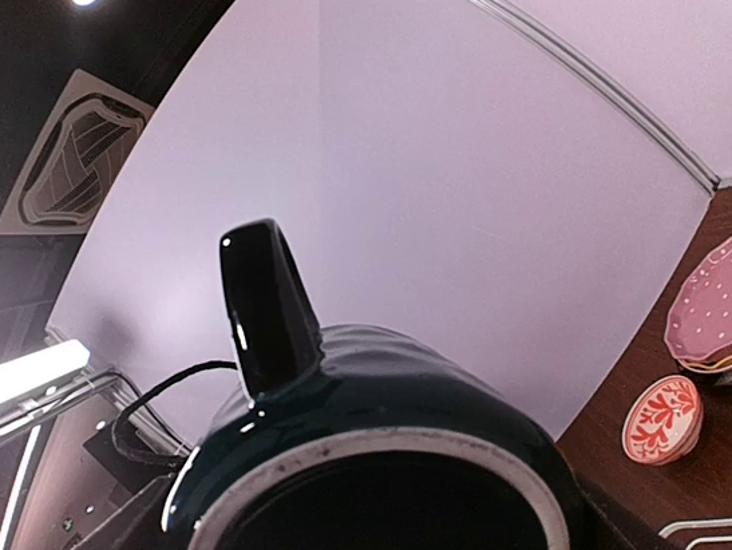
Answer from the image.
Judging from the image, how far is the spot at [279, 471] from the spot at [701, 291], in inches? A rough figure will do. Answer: 25 inches
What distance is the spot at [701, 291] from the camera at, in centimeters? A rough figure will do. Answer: 50 centimeters
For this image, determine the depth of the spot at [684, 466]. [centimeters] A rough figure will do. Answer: 41 centimeters
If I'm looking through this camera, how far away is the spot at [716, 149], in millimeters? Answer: 606 millimeters
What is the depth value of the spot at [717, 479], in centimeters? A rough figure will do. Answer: 35 centimeters
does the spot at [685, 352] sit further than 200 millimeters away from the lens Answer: Yes
